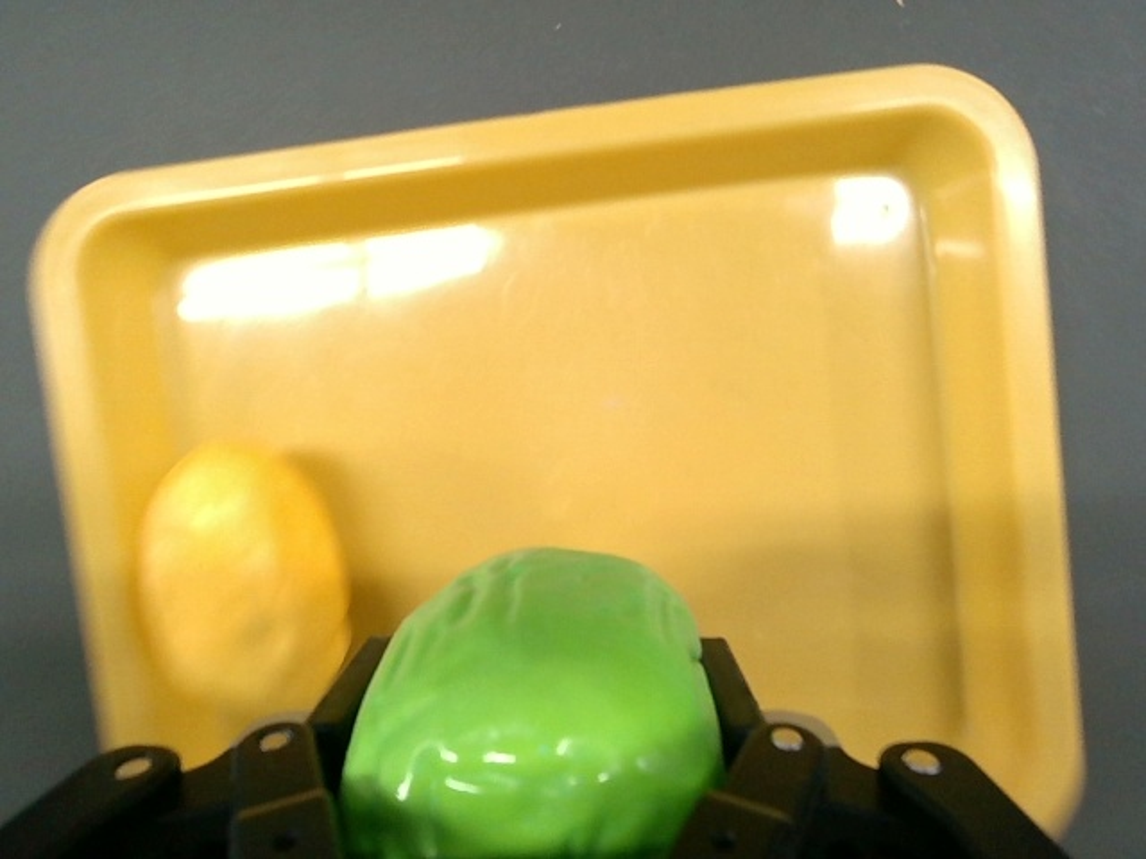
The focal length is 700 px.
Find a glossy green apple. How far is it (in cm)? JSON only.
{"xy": [525, 700], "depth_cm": 10.3}
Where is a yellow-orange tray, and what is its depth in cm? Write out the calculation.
Pixel: (969, 446)
Edges: (68, 522), (1058, 444)
Apparent size = √((1058 − 68)² + (522 − 444)²) = 993 px
Physical size ≈ 32.7 cm
Distance from the camera = focal length × physical size ÷ apparent size = 700 × 32.7 ÷ 993 = 23.1 cm
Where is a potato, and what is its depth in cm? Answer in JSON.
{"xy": [237, 569], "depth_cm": 21.4}
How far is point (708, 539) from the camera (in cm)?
25.4
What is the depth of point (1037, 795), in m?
0.226
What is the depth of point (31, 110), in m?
0.253
